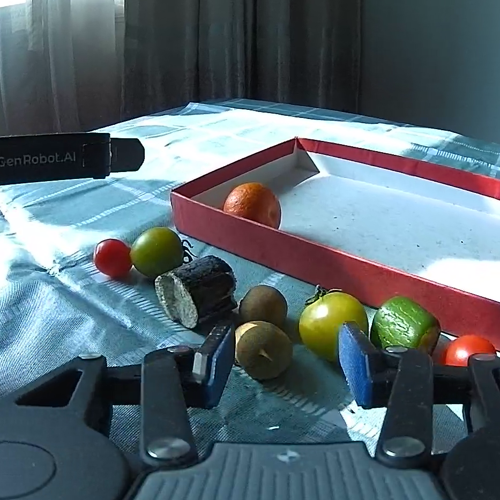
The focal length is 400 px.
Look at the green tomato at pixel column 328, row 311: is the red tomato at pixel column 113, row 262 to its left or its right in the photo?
left

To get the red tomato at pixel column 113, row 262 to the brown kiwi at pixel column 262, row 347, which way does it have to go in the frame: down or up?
down

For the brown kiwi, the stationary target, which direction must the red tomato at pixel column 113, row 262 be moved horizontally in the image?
right

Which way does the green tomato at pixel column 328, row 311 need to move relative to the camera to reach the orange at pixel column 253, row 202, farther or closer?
farther

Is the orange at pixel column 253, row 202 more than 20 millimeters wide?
yep

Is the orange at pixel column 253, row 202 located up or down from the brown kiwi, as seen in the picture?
up

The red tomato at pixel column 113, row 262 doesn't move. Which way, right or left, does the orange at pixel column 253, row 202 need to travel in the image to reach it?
left

